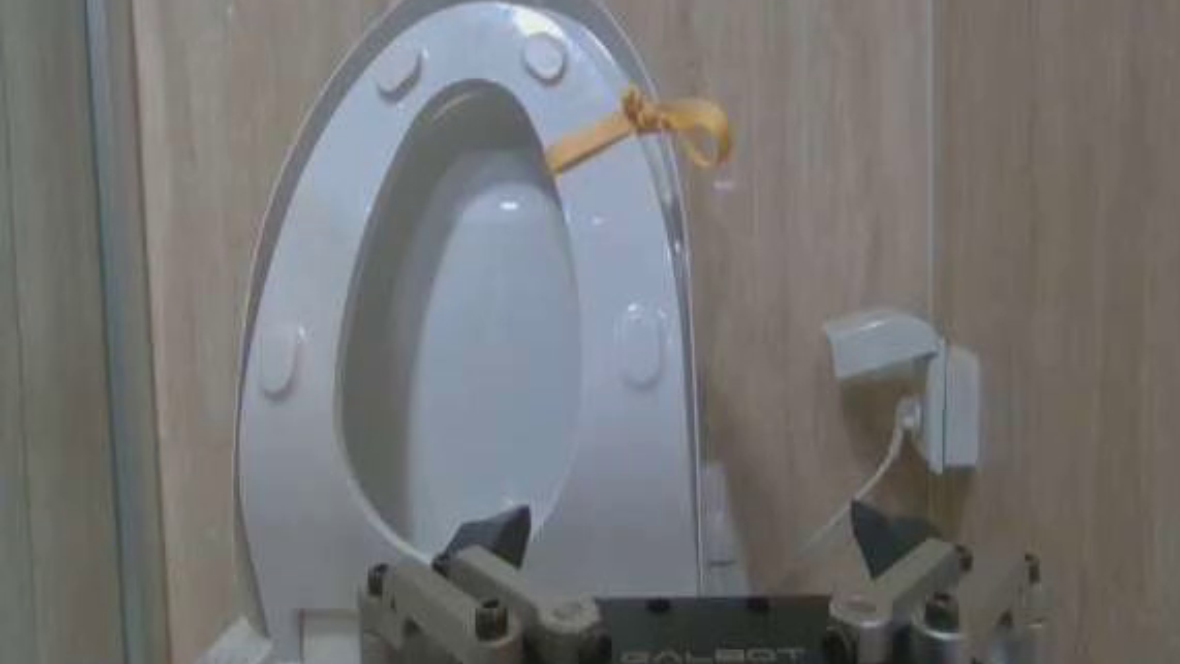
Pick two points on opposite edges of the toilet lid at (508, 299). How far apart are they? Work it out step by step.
Real size ≈ 34.1 cm
Opposite edges: (248, 316), (686, 289)
Size in the image = sqrt((686 - 248)^2 + (316 - 289)^2) = 439 px
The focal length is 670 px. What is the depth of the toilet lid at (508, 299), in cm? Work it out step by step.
Depth = focal length * real size / size in the image = 670 * 34.1 / 439 = 52.0 cm
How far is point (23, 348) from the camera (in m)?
0.778
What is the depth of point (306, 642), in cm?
52.2
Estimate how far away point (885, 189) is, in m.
0.790
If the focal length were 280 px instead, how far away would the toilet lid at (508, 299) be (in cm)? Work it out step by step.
Depth = focal length * real size / size in the image = 280 * 34.1 / 439 = 21.7 cm
